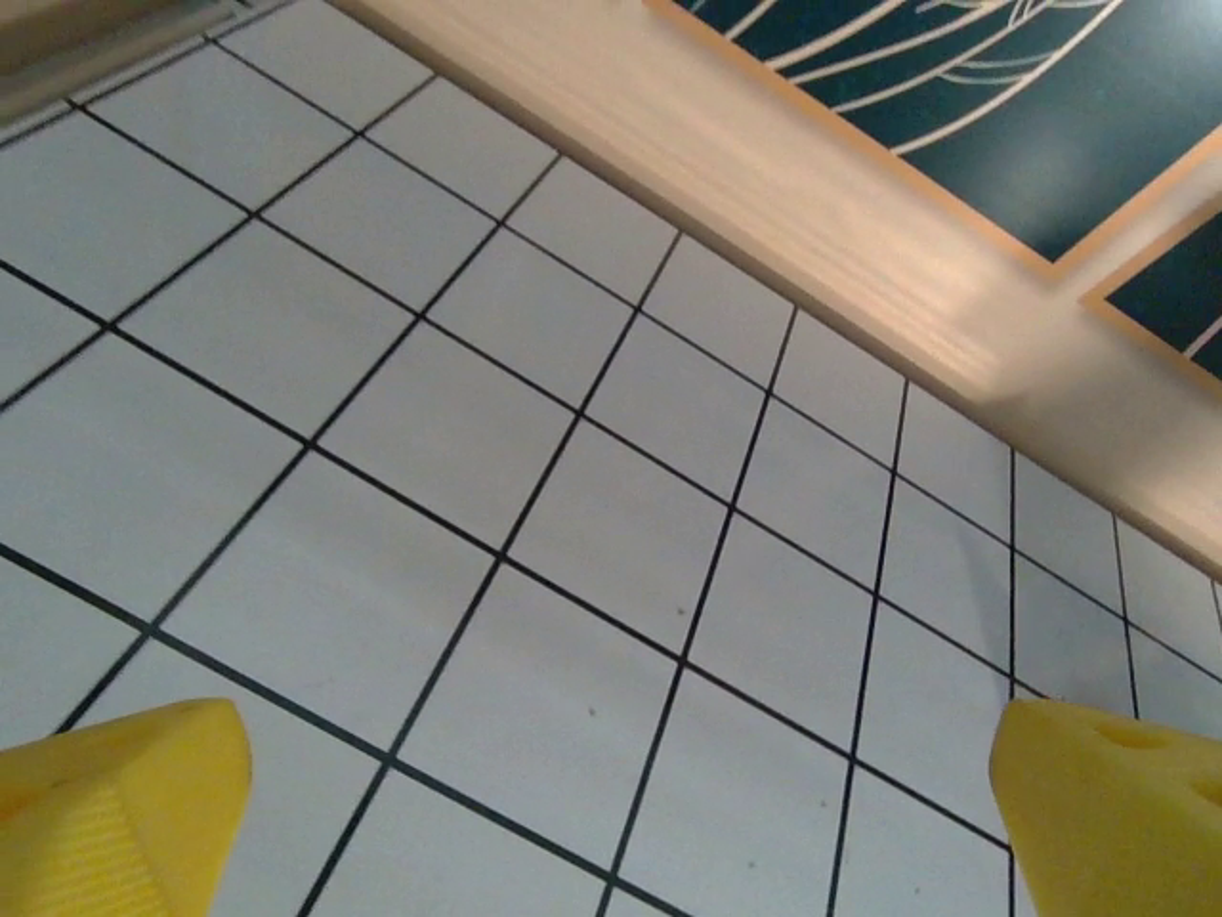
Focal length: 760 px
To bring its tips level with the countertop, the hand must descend 219 mm.
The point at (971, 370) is 19 mm above the countertop.
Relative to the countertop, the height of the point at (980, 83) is 171 mm.
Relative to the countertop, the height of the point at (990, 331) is 51 mm.
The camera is 308 mm above the countertop.
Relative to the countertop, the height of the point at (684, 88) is 73 mm.
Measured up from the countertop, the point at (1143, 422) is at 59 mm.
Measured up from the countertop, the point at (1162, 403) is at 78 mm.
